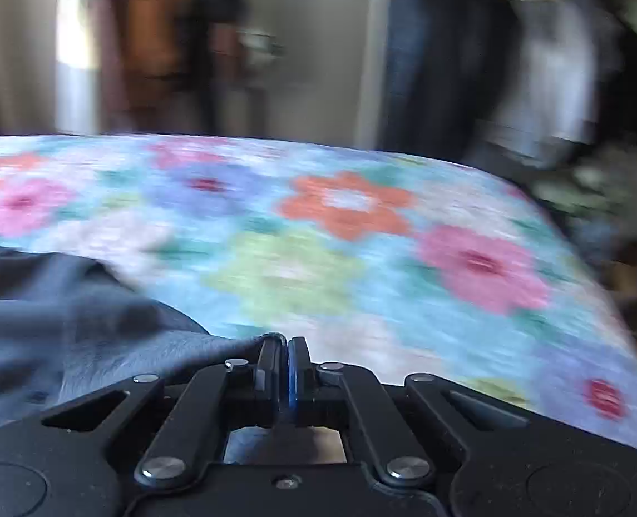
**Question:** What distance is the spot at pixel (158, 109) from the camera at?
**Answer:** 914 millimeters

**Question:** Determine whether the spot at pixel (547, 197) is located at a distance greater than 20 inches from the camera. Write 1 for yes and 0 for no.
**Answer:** 1

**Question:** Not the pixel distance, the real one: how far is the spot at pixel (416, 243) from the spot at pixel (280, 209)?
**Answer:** 162 millimeters

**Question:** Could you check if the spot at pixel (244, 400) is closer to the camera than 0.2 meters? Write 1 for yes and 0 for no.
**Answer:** 1

